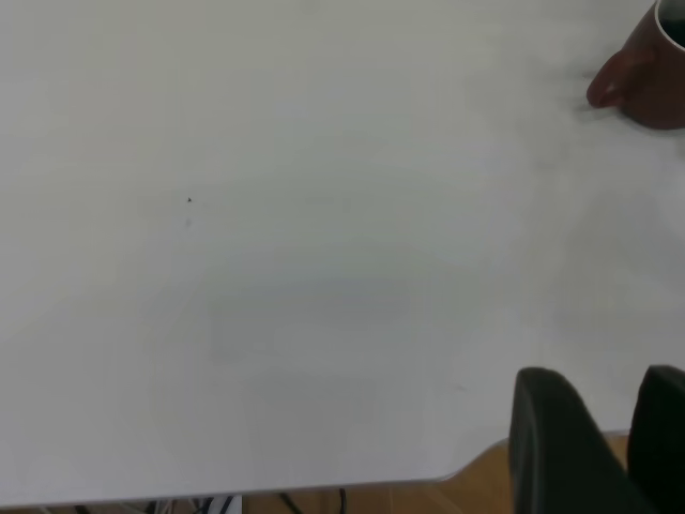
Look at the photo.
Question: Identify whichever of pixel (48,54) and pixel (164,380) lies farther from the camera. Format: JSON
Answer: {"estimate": "pixel (48,54)"}

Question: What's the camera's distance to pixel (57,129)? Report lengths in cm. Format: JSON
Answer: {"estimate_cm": 56.8}

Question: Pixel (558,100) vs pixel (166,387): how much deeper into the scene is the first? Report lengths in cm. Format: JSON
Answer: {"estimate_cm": 10.6}

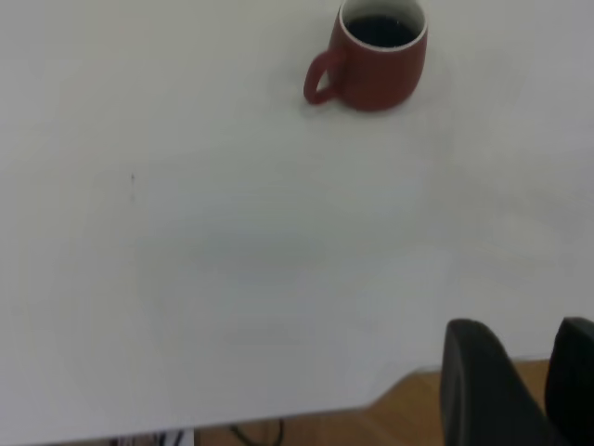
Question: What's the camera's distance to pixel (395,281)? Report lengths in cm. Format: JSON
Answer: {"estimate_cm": 49.8}

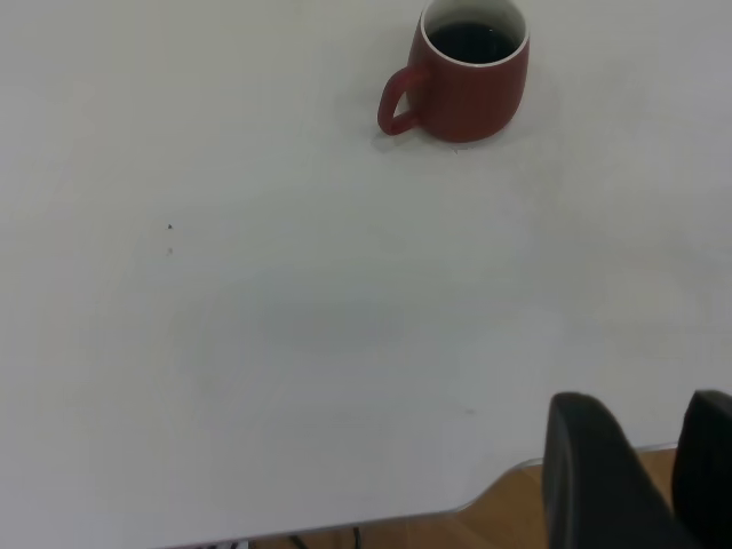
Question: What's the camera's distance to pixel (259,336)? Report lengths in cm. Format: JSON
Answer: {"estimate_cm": 50.0}

